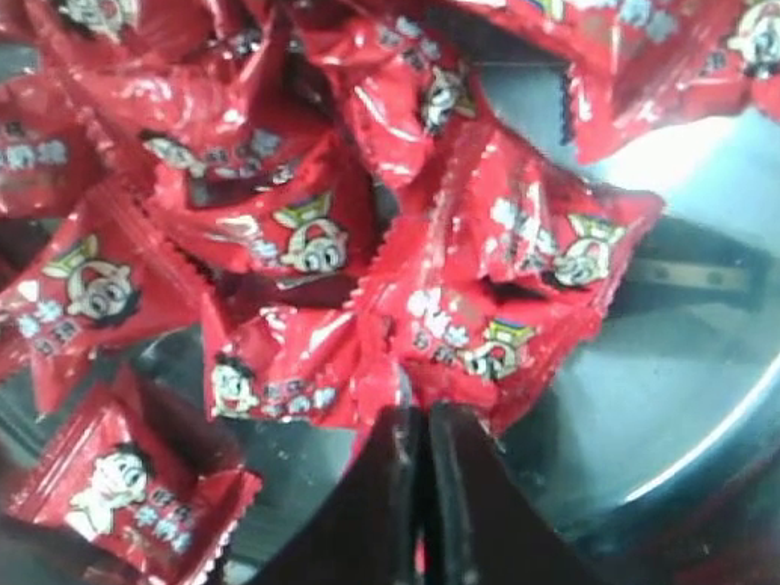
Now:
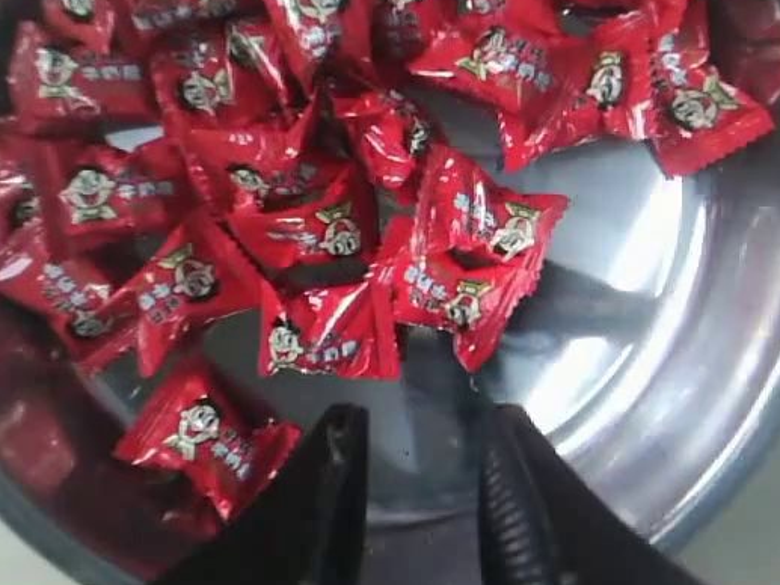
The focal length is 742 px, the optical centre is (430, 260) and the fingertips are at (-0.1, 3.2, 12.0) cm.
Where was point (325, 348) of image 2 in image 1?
[289, 399]
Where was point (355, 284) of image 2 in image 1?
[334, 310]
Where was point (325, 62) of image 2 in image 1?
out of view
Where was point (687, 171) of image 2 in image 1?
out of view
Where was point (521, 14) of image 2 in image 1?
out of view
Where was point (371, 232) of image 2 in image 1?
[364, 233]
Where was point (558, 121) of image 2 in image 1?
[675, 93]
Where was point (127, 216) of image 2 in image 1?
out of view
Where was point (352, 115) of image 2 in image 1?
[333, 61]
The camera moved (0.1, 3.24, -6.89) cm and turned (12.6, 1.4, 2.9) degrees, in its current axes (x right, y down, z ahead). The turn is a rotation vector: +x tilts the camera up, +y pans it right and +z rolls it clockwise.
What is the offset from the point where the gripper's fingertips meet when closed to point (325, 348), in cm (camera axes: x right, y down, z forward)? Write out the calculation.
Match in image 1: (289, 399)
Lens distortion: small
Corrected for the turn = (289, 399) rotated by (-12.6, -1.4, -2.9) degrees = (271, 588)
Parallax in y = 588 − 348 = 240 px
Pixels from centre = 588 − 260 = 328 px
Depth = (focal length × move down − pixels from centre × move ahead) / parallax = (742 × 3.24 − 328 × (-6.89)) / 240 = (2404.08 − (-2259.92)) / 240 = 4664 / 240 = 19.4 cm
Right of the camera = (x − centre x) × depth / focal length = (325 − 430) × 19.4 / 742 = -2.7 cm
Down from the camera = (y − centre y) × depth / focal length = (348 − 260) × 19.4 / 742 = 2.3 cm
Offset = (right, down, depth) − fingertips = (-2.7, 2.3, 19.4) − (-0.1, 3.2, 12.0) = (-2.6, -0.9, 7.4) cm
Would the fingertips close on that exact spot? no
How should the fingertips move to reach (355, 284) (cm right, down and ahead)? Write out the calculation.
Match in image 1: (334, 310)
Lens distortion: small
Corrected for the turn = (334, 310) rotated by (-12.6, -1.4, -2.9) degrees = (318, 485)
Parallax in y = 485 − 284 = 201 px
Pixels from centre = 485 − 260 = 225 px
Depth = (focal length × move down − pixels from centre × move ahead) / parallax = (742 × 3.24 − 225 × (-6.89)) / 201 = (2404.08 − (-1550.25)) / 201 = 3954.33 / 201 = 19.7 cm
Right of the camera = (x − centre x) × depth / focal length = (355 − 430) × 19.7 / 742 = -2.0 cm
Down from the camera = (y − centre y) × depth / focal length = (284 − 260) × 19.7 / 742 = 0.6 cm
Offset = (right, down, depth) − fingertips = (-2.0, 0.6, 19.7) − (-0.1, 3.2, 12.0) = (-1.9, -2.6, 7.7) cm
Would the fingertips close on that exact spot? no
